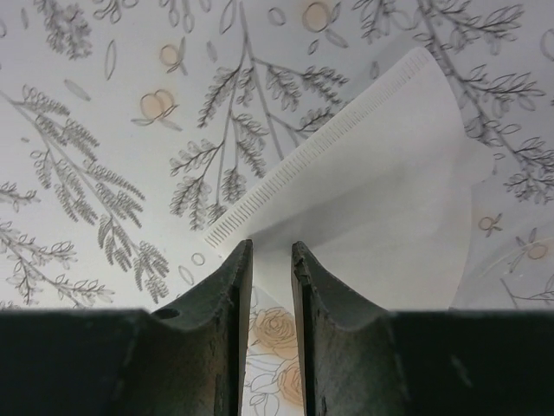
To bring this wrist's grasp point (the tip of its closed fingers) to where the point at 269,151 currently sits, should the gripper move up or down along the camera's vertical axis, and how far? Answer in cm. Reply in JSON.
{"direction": "up", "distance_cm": 4.1}

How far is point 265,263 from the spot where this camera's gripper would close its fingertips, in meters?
0.01

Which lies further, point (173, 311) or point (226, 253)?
point (226, 253)

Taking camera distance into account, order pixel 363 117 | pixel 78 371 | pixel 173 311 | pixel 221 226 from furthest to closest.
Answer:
1. pixel 221 226
2. pixel 363 117
3. pixel 173 311
4. pixel 78 371

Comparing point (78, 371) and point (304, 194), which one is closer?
point (78, 371)

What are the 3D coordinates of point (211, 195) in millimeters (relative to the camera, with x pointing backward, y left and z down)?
(-145, 27, -6)

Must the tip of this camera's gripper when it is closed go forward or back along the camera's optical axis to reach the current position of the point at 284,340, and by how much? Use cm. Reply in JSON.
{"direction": "forward", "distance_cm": 2.4}

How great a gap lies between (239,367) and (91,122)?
0.11m

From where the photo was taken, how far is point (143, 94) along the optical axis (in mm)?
130

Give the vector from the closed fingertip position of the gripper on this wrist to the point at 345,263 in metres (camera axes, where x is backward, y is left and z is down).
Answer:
(-0.004, -0.034, 0.007)

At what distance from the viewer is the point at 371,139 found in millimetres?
131

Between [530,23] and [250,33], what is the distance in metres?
0.10

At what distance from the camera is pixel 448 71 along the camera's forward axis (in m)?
0.12

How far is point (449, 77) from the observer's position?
12.2 centimetres

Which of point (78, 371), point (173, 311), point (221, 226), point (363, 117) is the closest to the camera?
point (78, 371)

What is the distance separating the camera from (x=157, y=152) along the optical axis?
0.14 meters

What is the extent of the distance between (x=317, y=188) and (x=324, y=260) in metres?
0.04

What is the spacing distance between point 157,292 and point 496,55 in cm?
17.3

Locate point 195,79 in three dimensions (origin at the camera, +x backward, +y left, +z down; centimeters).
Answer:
(-12.7, 3.0, -4.9)

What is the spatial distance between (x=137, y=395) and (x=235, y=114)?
11.2 centimetres

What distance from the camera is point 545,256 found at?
0.15 metres

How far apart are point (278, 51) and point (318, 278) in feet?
0.27

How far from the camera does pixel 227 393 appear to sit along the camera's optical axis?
0.07 metres

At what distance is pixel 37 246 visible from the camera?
16.0 cm

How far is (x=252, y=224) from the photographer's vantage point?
0.486ft

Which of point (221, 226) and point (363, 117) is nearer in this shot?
point (363, 117)

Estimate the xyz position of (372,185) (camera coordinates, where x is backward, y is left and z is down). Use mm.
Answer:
(-137, -39, -10)
